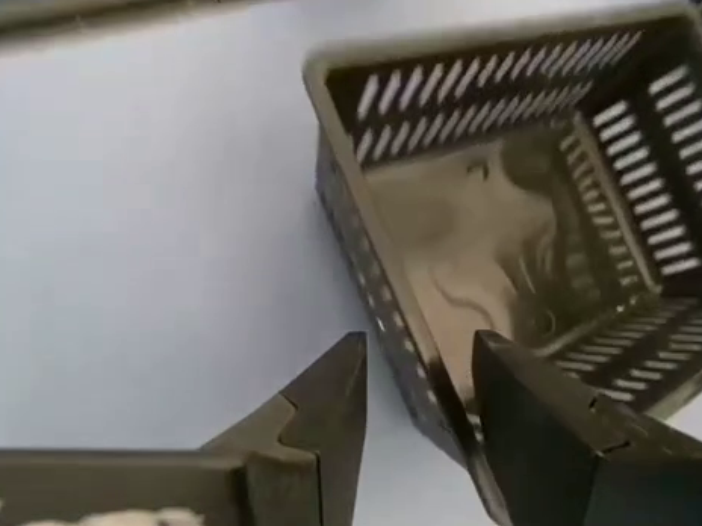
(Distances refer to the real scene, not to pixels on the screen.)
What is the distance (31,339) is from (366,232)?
9.8cm

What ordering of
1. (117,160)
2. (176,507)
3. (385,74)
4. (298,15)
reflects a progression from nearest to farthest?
(176,507), (385,74), (117,160), (298,15)

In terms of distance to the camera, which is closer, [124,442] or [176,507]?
[176,507]

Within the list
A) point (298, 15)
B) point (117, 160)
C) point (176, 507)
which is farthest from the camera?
point (298, 15)

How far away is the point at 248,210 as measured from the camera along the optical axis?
163 millimetres

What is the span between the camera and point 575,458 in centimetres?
6.1

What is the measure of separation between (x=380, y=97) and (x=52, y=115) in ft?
0.323

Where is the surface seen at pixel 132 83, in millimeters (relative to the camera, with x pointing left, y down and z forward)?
(69, -57, 158)

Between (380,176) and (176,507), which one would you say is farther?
(380,176)

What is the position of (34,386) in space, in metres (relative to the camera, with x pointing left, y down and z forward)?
(0.084, 0.033, 0.132)

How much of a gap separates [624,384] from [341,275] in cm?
9.2

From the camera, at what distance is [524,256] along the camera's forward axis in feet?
0.612

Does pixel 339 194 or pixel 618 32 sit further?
pixel 618 32

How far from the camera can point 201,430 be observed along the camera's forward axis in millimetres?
144

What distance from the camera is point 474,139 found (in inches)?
7.24

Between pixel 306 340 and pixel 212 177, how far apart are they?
0.200ft

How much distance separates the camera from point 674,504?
44 mm

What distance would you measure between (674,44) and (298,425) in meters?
0.195

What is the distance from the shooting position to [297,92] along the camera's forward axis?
0.580ft

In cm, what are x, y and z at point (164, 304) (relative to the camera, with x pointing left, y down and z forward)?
(5.5, 1.2, 14.8)

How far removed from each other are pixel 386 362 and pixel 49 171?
4.64 inches

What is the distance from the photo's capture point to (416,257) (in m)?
0.171

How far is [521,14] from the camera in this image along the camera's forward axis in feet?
0.740
